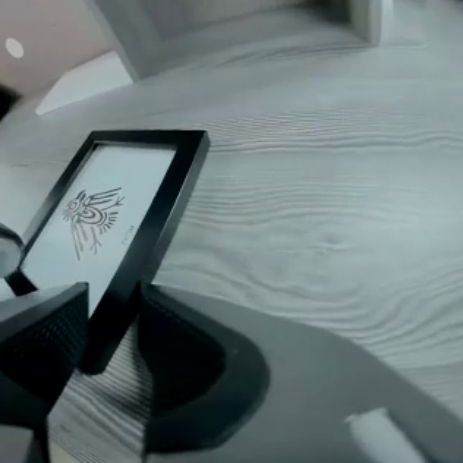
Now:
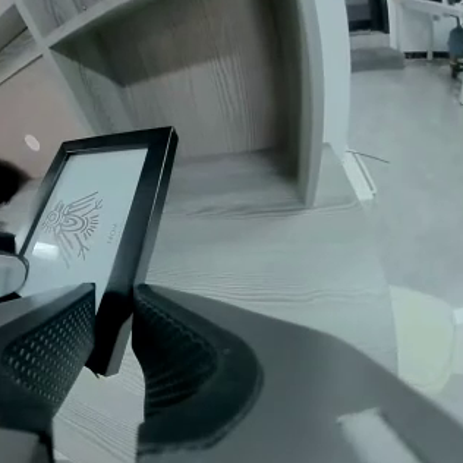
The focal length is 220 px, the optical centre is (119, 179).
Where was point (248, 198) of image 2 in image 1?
[293, 41]
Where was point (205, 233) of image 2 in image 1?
[243, 80]
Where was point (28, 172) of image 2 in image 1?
[16, 89]
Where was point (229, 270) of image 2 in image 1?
[291, 113]
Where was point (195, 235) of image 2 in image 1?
[229, 84]
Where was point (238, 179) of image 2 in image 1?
[273, 28]
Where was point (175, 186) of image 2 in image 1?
[190, 48]
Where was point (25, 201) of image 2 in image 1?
[15, 117]
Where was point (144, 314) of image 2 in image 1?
on the gripper
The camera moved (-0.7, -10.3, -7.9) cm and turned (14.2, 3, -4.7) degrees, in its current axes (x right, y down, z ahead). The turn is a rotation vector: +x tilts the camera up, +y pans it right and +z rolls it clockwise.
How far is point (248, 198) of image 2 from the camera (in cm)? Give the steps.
In image 1: (293, 41)
Lens distortion: too large to triangulate
Depth ≈ 27.8 cm
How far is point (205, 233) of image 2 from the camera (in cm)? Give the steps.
In image 1: (243, 80)
Lens distortion: too large to triangulate
Depth ≈ 26.8 cm
